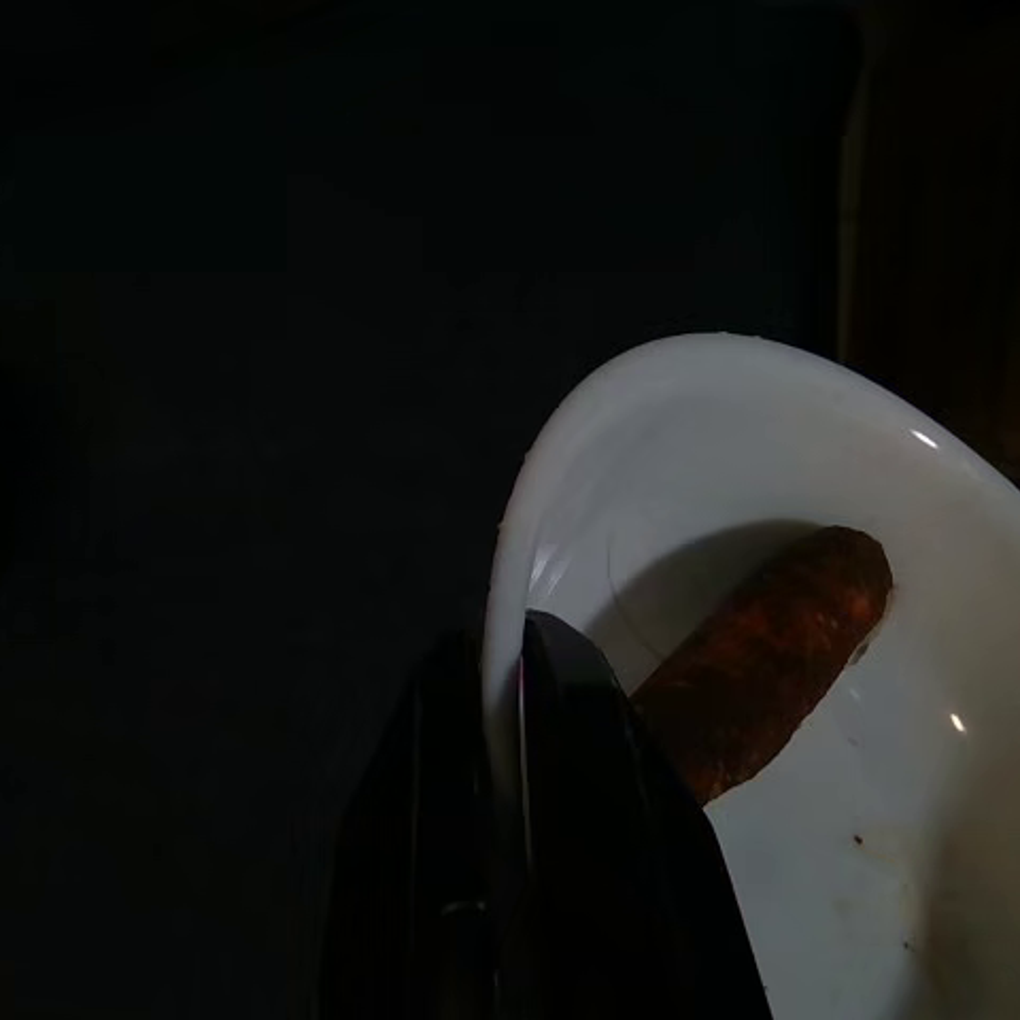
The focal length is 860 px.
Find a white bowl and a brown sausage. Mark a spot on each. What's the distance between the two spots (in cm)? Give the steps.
White bowl: at (933, 511), depth ≈ 16.0 cm
Brown sausage: at (766, 651), depth ≈ 13.9 cm
Gap across the image ≈ 4.6 cm
Depth gap = 16.0 - 13.9 = 2.1 cm
Straight-line distance = sqrt(gap across the image^2 + depth gap^2) = sqrt(4.6^2 + 2.1^2) = 5.1 cm
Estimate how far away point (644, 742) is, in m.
0.081
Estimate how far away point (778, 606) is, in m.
0.146
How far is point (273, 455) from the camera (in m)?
0.597
